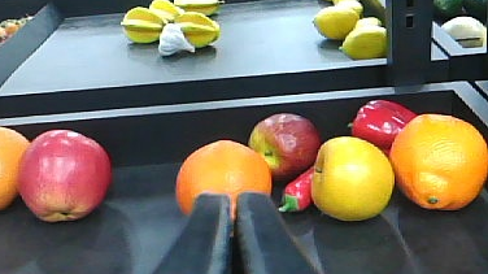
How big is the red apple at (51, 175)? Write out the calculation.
Actual size ≈ 9.4 cm
Edge pixels: (18, 175), (110, 175)
Size in the image = 110 − 18 = 92 px
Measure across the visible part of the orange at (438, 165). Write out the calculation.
Actual size ≈ 9.5 cm
Edge pixels: (435, 209), (442, 114)
Size in the image = √((442 − 435)² + (209 − 114)²) = 95 px
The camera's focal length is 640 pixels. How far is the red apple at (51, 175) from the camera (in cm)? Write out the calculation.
Depth = focal length × actual size / size in the image = 640 × 9.4 / 92 = 65.4 cm
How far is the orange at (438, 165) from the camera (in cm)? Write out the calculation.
Depth = focal length × actual size / size in the image = 640 × 9.5 / 95 = 64.0 cm
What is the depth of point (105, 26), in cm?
147.7
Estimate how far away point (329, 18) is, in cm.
119.4
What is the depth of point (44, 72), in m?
1.200
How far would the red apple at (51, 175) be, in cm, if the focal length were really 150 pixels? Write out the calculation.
Depth = focal length × actual size / size in the image = 150 × 9.4 / 92 = 15.3 cm
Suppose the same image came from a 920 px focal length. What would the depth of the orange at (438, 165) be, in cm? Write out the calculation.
Depth = focal length × actual size / size in the image = 920 × 9.5 / 95 = 92.0 cm
